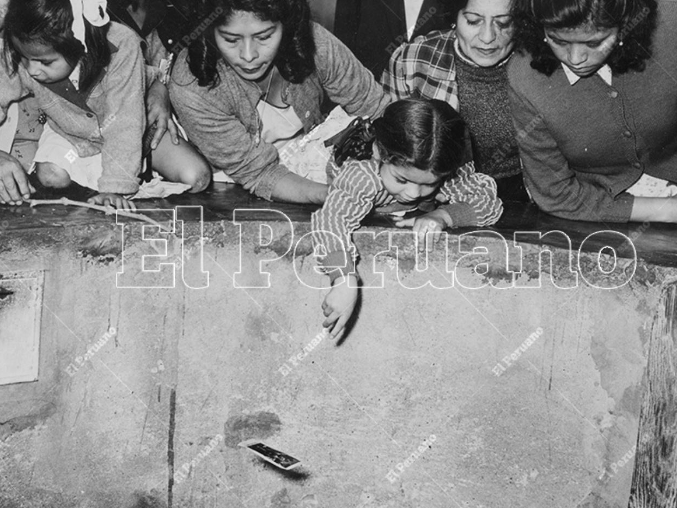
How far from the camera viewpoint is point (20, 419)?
2.89 meters

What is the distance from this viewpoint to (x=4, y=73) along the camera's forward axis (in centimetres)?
272

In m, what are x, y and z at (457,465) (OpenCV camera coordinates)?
(0.38, 0.68, 3.22)

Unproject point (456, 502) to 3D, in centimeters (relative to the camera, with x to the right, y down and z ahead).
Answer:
(38, 81, 326)

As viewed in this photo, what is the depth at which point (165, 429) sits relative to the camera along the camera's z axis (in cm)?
314

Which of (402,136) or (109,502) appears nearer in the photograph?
(402,136)

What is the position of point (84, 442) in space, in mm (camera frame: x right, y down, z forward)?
(-762, 567, 3019)

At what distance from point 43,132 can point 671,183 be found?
6.15 feet

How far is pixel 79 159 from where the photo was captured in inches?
114

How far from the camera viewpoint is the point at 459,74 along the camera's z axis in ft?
9.50

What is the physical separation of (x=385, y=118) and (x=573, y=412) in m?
1.08

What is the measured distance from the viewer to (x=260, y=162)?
2984mm

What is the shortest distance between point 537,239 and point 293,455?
3.54ft

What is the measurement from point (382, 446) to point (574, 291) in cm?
83

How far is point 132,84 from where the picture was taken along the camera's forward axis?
9.31 feet

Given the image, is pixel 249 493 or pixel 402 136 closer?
pixel 402 136

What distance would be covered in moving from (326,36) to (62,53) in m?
0.77

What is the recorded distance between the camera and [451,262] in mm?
2989

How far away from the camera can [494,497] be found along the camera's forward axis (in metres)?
3.21

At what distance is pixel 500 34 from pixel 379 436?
1.33m

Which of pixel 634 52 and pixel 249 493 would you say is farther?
pixel 249 493
